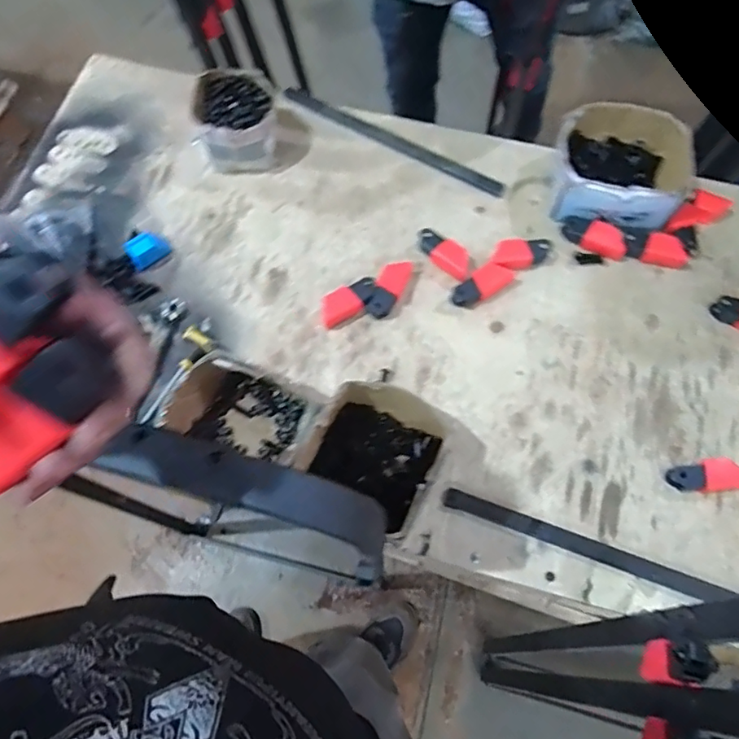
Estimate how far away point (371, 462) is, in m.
0.567
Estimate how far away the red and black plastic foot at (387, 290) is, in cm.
71.4
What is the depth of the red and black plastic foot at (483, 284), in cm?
71.5
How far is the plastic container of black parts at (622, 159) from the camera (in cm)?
75.2
